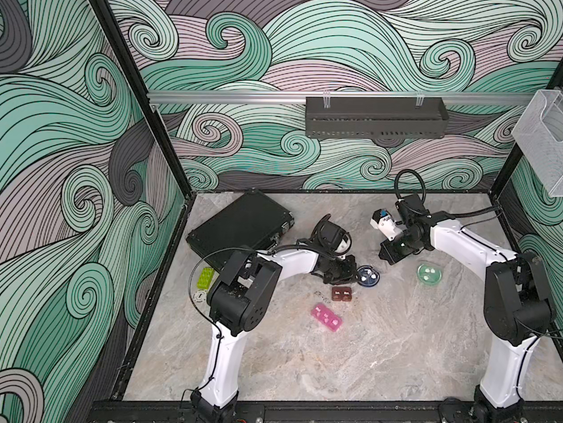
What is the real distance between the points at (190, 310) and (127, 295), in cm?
17.8
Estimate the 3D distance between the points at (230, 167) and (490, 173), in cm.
96.0
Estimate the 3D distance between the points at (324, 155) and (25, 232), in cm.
81.9
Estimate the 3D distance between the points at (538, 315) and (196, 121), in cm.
104.6
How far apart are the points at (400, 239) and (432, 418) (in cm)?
42.7
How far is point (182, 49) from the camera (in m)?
0.887
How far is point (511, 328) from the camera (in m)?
0.508
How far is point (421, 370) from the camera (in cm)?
82.7
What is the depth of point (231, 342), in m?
0.570
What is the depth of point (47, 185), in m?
0.656
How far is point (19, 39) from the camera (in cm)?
59.7
